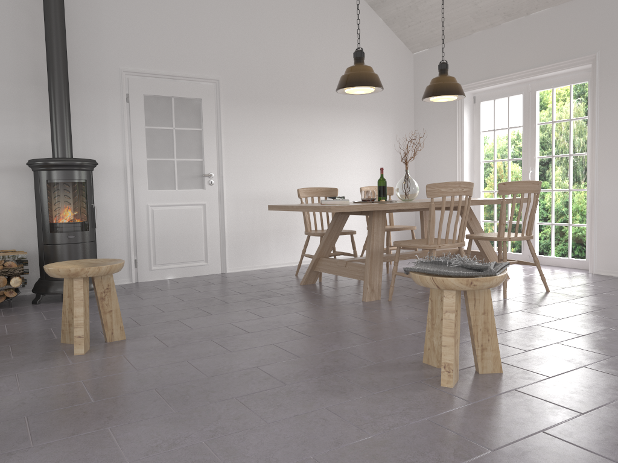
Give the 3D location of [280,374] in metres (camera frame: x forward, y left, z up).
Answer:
(2.52, 0.13, -0.67)

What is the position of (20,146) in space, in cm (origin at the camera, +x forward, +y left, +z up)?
(472, 254, 75)

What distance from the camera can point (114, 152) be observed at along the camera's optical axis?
514cm

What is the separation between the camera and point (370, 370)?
2.54 m

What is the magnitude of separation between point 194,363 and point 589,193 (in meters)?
4.41

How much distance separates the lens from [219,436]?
6.20 feet

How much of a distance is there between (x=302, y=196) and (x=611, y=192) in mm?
2909

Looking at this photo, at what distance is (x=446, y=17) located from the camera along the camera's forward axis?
6.18 meters

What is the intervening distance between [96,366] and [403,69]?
5610 mm

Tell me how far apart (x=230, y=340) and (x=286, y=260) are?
3.11m

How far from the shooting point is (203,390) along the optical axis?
7.65 feet

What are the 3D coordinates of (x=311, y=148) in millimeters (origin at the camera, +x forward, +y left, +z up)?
(6303, -32, 984)

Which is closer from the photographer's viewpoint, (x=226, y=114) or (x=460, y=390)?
(x=460, y=390)

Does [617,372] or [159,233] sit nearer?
[617,372]

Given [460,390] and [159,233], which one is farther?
[159,233]

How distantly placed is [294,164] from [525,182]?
2.78 metres

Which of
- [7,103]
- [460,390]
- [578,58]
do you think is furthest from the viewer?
[578,58]

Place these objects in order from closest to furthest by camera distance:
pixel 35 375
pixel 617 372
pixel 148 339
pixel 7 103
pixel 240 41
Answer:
1. pixel 617 372
2. pixel 35 375
3. pixel 148 339
4. pixel 7 103
5. pixel 240 41

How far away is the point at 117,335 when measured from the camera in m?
3.18

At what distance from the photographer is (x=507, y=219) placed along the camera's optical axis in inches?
244

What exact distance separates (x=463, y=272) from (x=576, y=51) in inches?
154

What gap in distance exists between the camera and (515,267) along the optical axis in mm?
5641

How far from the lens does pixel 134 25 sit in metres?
5.18
